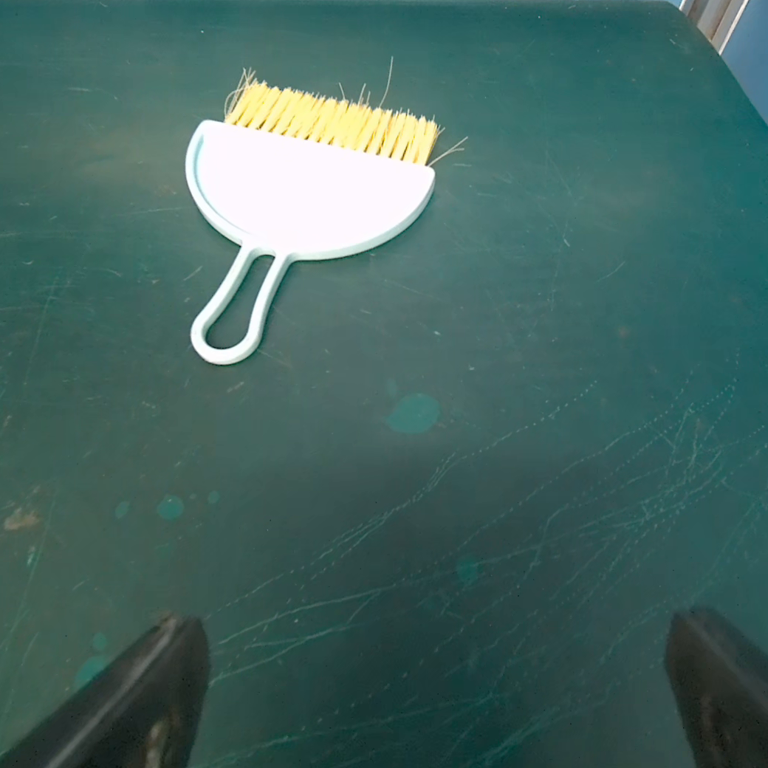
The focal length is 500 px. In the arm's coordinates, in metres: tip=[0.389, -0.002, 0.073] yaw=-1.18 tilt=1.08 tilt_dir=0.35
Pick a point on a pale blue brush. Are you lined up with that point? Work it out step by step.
Pale blue brush: at (311, 193)
Spot straight below the gripper: (427, 689)
Error right in the image ≈ -0.060 m
Error up in the image ≈ 0.193 m
Image right, in the arm's axes = (cos(yaw), sin(yaw)) = (cos(-1.18), sin(-1.18)) = (0.381, -0.925)
Image up, in the arm's axes = (-sin(yaw), cos(yaw)) = (0.925, 0.381)
Move = error right * image right + error up * image up = -0.060 * (0.381, -0.925) + 0.193 * (0.925, 0.381) = (0.156, 0.129) m
Goal = tip + move = (0.389, -0.002) + (0.156, 0.129) = (0.545, 0.127) m
Length of the move = sqrt(0.156^2 + 0.129^2) = 0.202 m
Lined up (within 0.02 m)? 0.202 >= 0.02, so no
